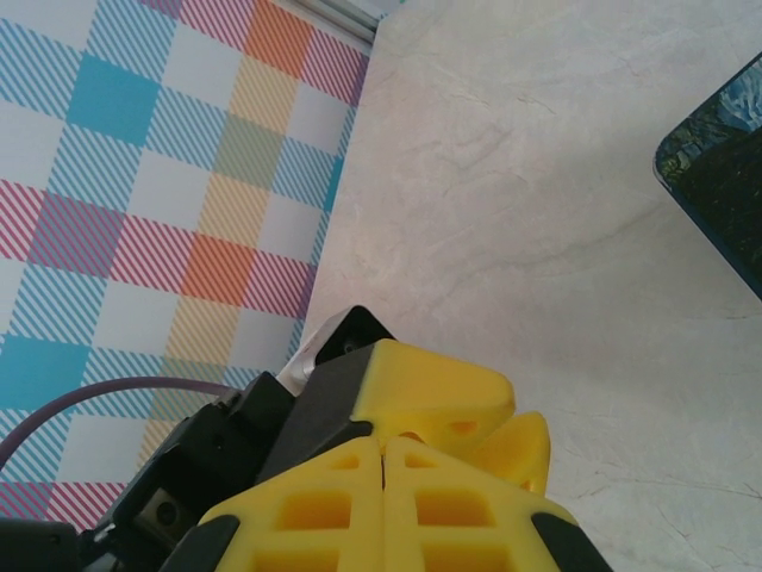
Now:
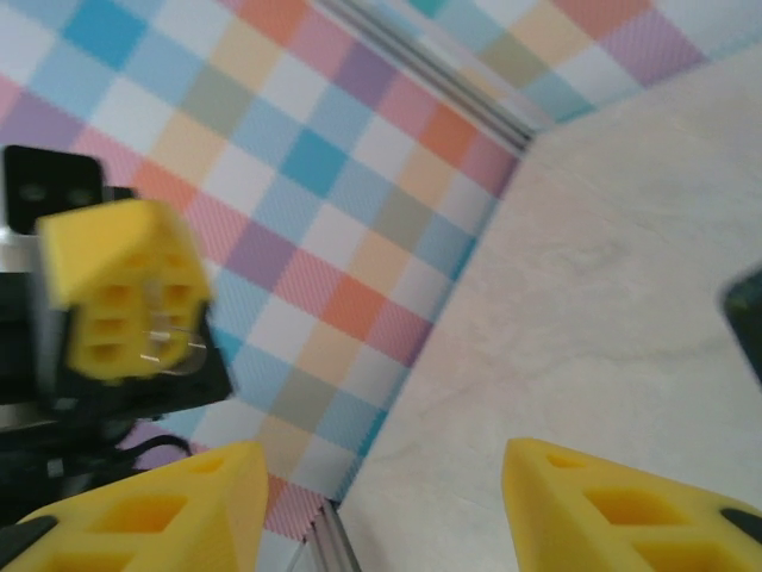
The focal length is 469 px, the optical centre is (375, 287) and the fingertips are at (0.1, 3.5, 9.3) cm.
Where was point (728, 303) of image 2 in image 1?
[660, 167]
